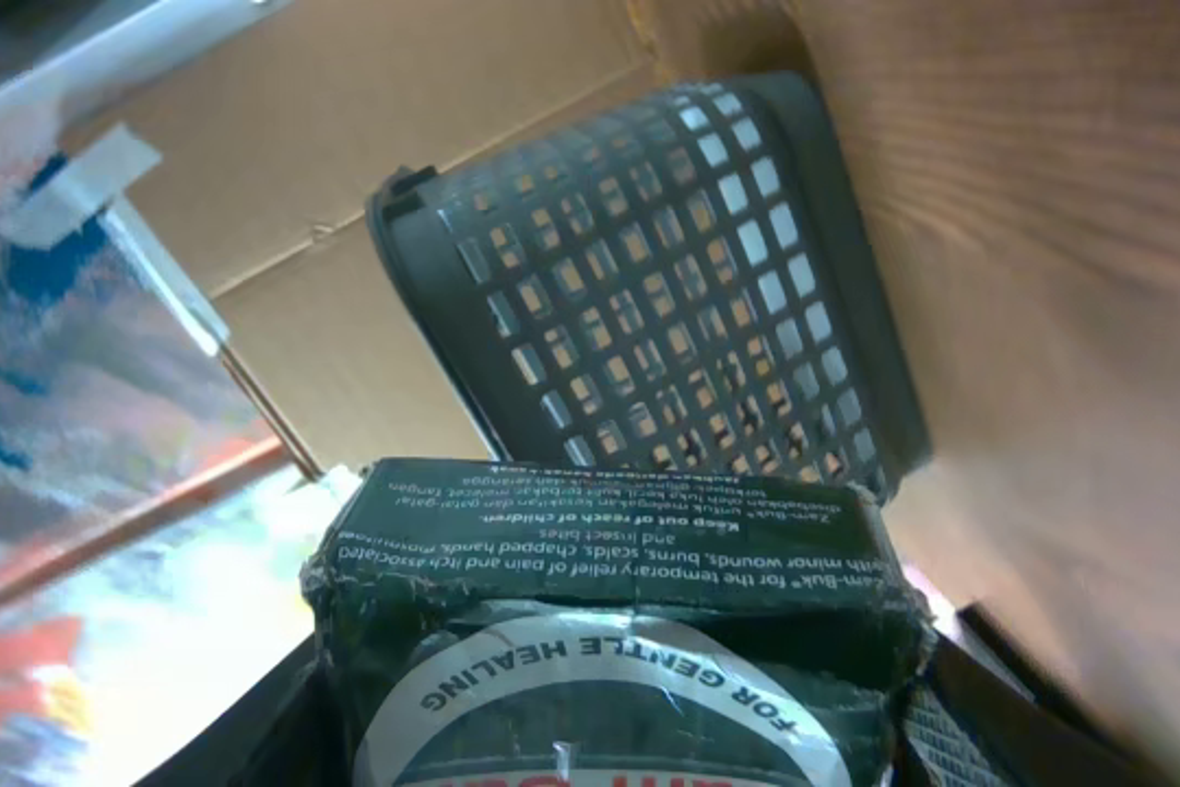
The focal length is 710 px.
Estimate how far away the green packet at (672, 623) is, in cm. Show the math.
Physical size: about 5.8 cm
Edges: (317, 623), (925, 623)
Apparent size = 925 - 317 = 608 px
Depth = focal length * physical size / apparent size = 710 * 5.8 / 608 = 6.8 cm
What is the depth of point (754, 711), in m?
0.067
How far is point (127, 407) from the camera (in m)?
0.838
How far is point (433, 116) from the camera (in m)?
0.745
